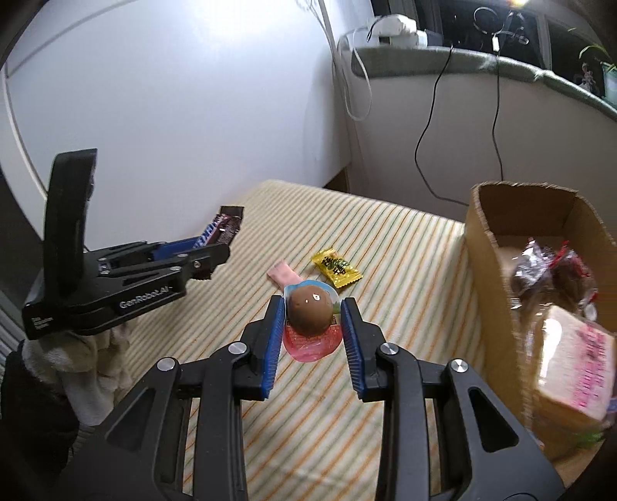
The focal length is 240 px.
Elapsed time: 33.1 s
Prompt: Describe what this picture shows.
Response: A black gripper holds a round brown item in clear and pink packaging above a striped surface, with small wrapped items, a second gripper on the left and an open cardboard box of packaged goods on the right.

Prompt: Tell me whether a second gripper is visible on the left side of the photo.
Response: Yes, a second black gripper is visible on the left.

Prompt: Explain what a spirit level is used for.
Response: A spirit level is used to check whether a surface is perfectly horizontal or vertical.

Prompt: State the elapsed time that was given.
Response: The elapsed time is 33.1 s.

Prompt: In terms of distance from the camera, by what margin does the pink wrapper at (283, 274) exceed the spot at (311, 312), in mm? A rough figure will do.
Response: 124 mm

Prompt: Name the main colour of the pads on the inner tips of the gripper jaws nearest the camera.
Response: Blue

